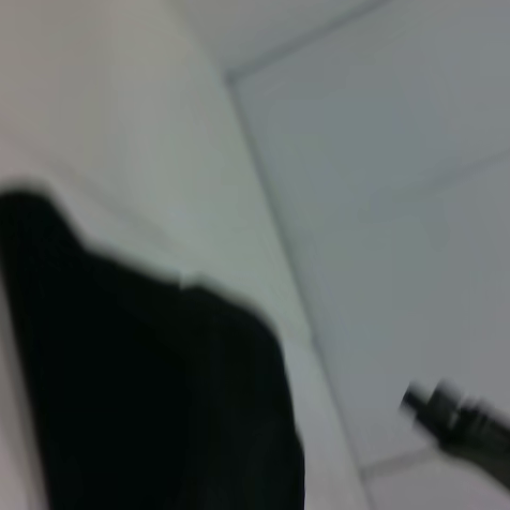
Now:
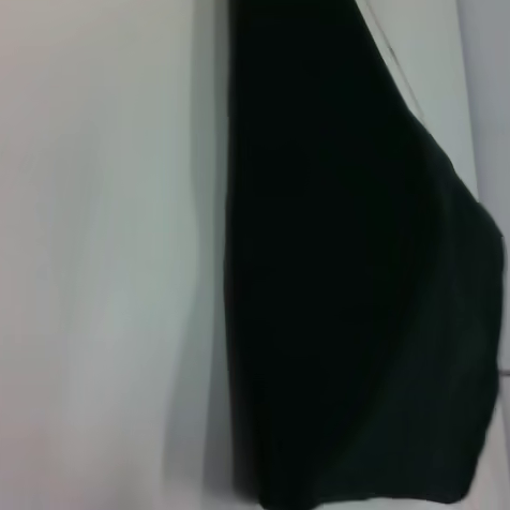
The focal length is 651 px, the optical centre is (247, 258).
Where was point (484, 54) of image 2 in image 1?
[280, 184]
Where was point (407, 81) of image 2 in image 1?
[185, 263]
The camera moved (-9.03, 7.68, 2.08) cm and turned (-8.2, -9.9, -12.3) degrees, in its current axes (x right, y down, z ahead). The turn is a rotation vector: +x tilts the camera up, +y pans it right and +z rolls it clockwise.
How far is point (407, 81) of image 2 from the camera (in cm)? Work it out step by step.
Match in image 1: (185, 263)
Lens distortion: small
Corrected for the turn = (185, 263) rotated by (8.2, 9.9, 12.3) degrees = (307, 168)
Parallax in x = 307 - 407 = -100 px
Pixels from centre = 307 - 247 = 60 px
Depth = (focal length × move right - pixels from centre × move ahead) / parallax = (651 × (-9.03) - 60 × 2.08) / (-100) = (-5878.53 - 124.8) / (-100) = -6003.33 / (-100) = 60.0 cm
